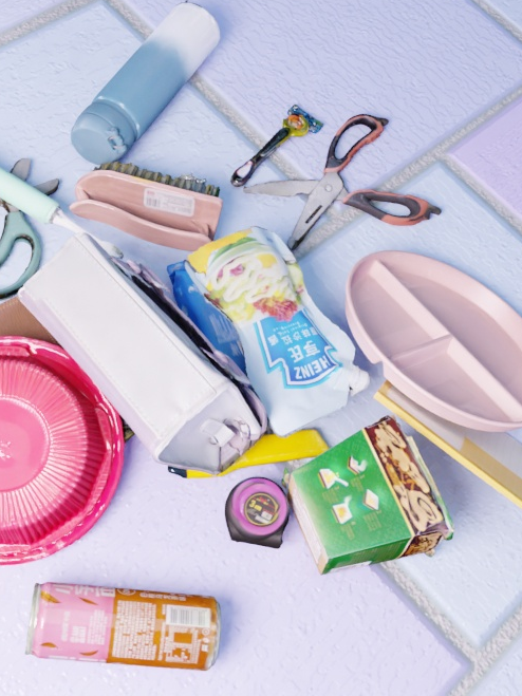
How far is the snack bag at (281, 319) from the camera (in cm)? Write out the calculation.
Edges: (210, 242), (328, 415)
Real span parallel to the image plane ≈ 18.9 cm
Span in pixels = √((328 − 210)² + (415 − 242)²) = 209 px
Focal length ≈ 970 px
Depth = focal length × real span ÷ span in pixels = 970 × 18.9 ÷ 209 = 87.7 cm
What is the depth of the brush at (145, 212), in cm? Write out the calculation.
Edges: (75, 185), (218, 221)
Real span parallel to the image plane ≈ 14.6 cm
Span in pixels = √((218 − 75)² + (221 − 185)²) = 147 px
Depth = focal length × real span ÷ span in pixels = 970 × 14.6 ÷ 147 = 96.3 cm
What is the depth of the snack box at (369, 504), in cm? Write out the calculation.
Edges: (372, 423), (428, 554)
Real span parallel to the image plane ≈ 12.2 cm
Span in pixels = √((428 − 372)² + (554 − 423)²) = 142 px
Depth = focal length × real span ÷ span in pixels = 970 × 12.2 ÷ 142 = 83.3 cm
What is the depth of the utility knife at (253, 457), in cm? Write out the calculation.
Edges: (168, 470), (324, 439)
Real span parallel to the image plane ≈ 14.4 cm
Span in pixels = √((324 − 168)² + (470 − 439)²) = 159 px
Depth = focal length × real span ÷ span in pixels = 970 × 14.4 ÷ 159 = 87.8 cm
